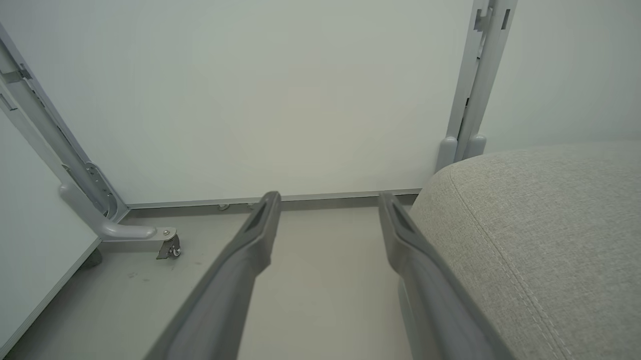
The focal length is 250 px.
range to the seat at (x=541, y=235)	22 cm.
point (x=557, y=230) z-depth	21 cm.
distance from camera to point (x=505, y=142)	59 cm.
